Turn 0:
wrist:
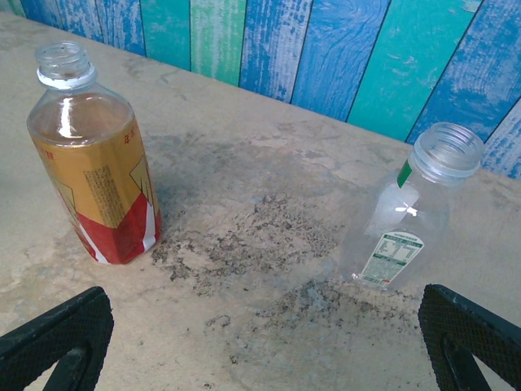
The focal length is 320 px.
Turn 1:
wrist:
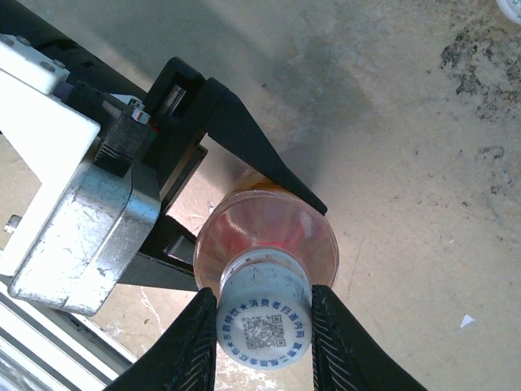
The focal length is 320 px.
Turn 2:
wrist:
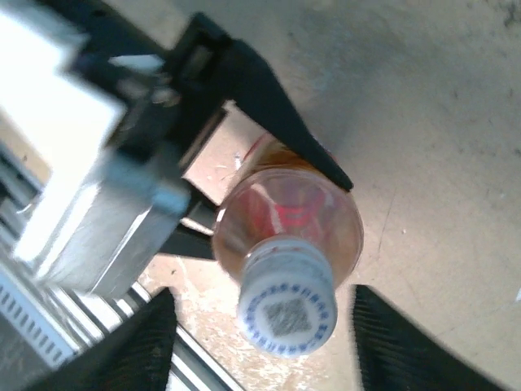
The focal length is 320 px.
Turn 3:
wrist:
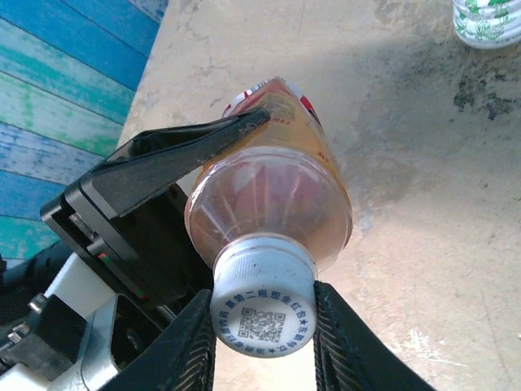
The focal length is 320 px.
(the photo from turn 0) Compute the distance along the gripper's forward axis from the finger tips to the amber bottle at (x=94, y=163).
about 12.0 cm
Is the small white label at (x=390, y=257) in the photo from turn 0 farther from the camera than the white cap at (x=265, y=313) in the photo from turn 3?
yes
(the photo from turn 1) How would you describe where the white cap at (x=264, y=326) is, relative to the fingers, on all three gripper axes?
left 0.0 cm, then down 0.3 cm, then back 0.7 cm
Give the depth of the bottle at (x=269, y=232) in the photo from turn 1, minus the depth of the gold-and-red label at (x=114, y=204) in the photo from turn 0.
-10.3 cm
